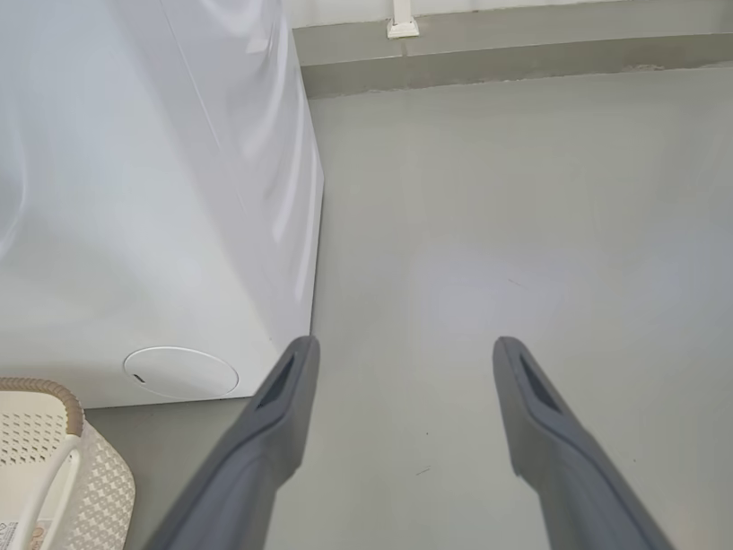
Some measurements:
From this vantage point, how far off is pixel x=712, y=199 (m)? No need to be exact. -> ~0.64 meters
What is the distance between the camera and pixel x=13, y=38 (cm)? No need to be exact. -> ~22 centimeters
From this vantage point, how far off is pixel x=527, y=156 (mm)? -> ~765 millimeters
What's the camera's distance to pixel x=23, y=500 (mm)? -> ~474 millimeters
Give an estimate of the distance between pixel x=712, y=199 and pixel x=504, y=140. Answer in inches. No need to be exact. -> ~14 inches
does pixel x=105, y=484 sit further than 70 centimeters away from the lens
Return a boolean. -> false
